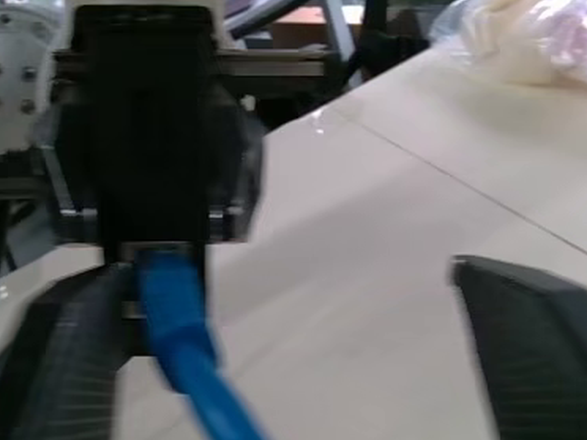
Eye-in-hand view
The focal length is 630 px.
Q1. Can you see whether the spot at pixel [379, 357] or the spot at pixel [63, 131] is farther from the camera?
A1. the spot at pixel [379, 357]

Q2. Which one is more distant from the lens: the spot at pixel [57, 379] or the spot at pixel [370, 5]?
A2. the spot at pixel [370, 5]

Q3. Determine the distance from the spot at pixel [379, 357] to the spot at pixel [169, 158]. Report lengths in mm.
A3. 239 mm

Q4. What is the distance between the spot at pixel [59, 210] and the spot at pixel [370, 5], measured point to point, in mm?
A4. 1246 mm

Q5. Find the distance between the spot at pixel [169, 158] and the camera. Report lengths in mm.
A5. 128 mm

Q6. Work out how far the spot at pixel [193, 63] is from the camera's viewpoint. Report lengths in mm.
A6. 131 mm

